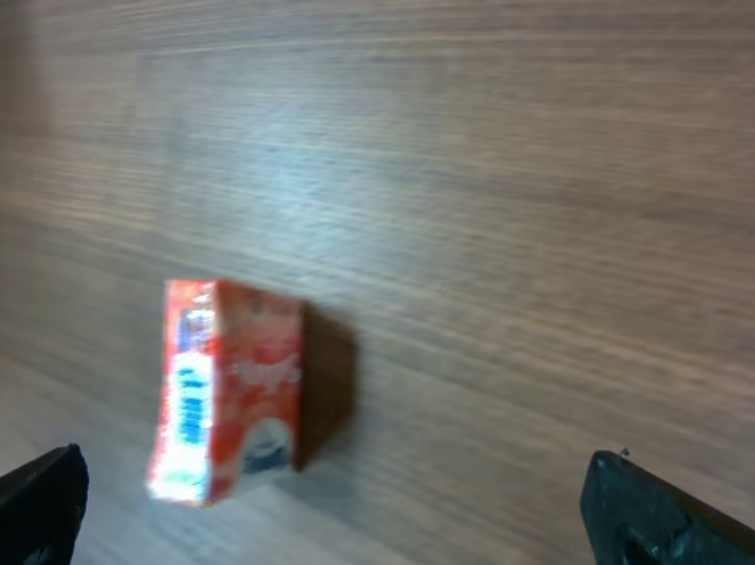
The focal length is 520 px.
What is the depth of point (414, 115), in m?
0.200
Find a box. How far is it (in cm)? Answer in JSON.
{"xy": [231, 335], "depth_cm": 17.0}
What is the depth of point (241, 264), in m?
0.230
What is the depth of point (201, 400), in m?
0.164
